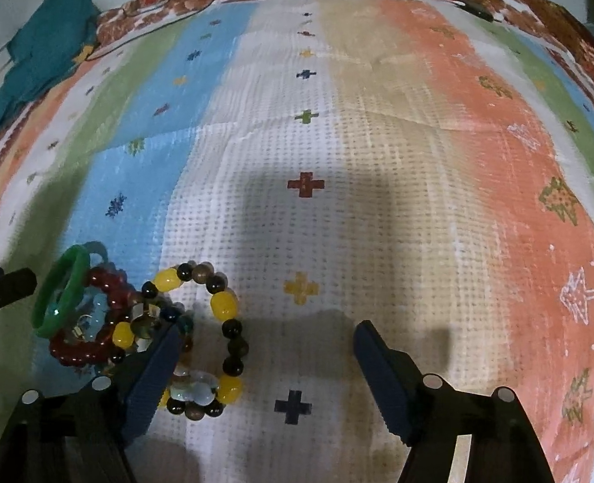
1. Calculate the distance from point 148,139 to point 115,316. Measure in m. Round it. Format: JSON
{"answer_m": 0.15}
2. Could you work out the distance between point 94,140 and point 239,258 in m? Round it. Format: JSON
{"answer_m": 0.23}
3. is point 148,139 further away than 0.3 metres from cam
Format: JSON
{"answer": false}
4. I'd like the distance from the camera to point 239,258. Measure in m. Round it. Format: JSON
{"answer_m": 0.14}
